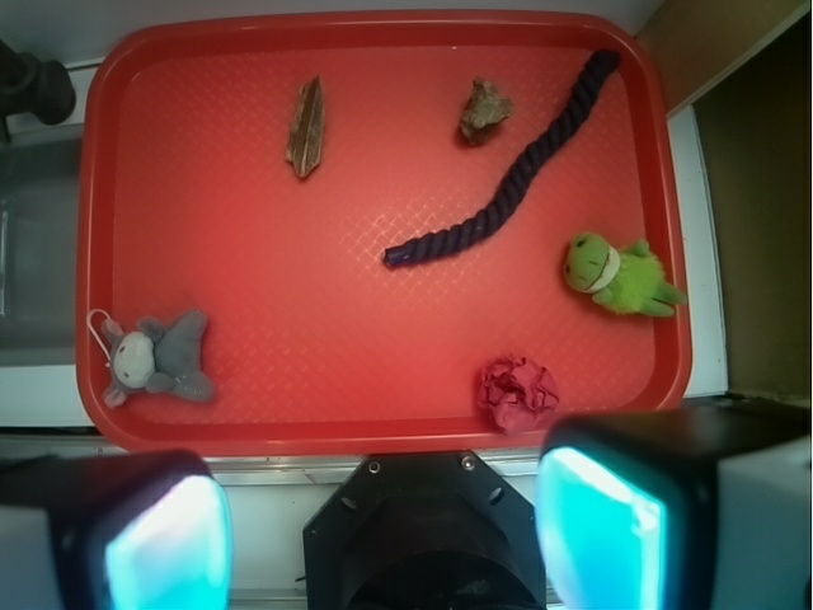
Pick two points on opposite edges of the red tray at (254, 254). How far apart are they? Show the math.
Physical size: about 40.0 cm
Edges: (78, 239), (678, 225)
Size in pixels = sqrt((678 - 78)^2 + (239 - 225)^2) = 600 px
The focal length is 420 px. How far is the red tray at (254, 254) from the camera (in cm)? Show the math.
Depth = focal length * physical size / size in pixels = 420 * 40.0 / 600 = 28.0 cm
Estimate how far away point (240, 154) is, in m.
0.285
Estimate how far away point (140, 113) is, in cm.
28.6
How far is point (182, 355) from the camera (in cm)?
25.8
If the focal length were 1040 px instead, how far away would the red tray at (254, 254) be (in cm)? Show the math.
Depth = focal length * physical size / size in pixels = 1040 * 40.0 / 600 = 69.3 cm
